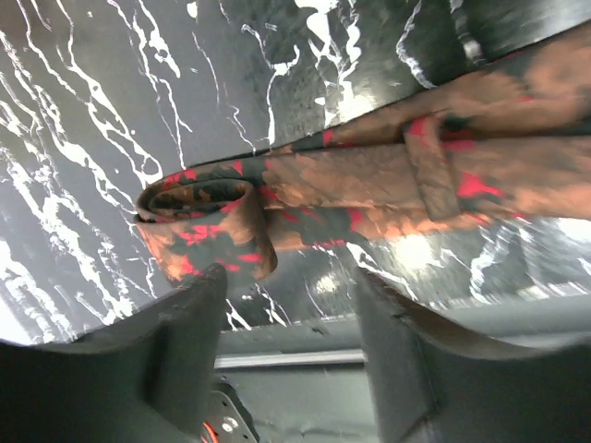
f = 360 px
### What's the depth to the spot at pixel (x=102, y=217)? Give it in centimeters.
It's about 29 cm away.

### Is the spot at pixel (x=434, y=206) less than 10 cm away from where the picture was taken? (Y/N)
N

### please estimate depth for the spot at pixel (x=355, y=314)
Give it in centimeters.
Roughly 23 cm.

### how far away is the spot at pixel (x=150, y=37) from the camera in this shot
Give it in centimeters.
Somewhere near 20 cm.

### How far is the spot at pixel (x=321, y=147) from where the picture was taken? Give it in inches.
7 in.

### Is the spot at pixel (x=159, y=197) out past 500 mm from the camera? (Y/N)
N

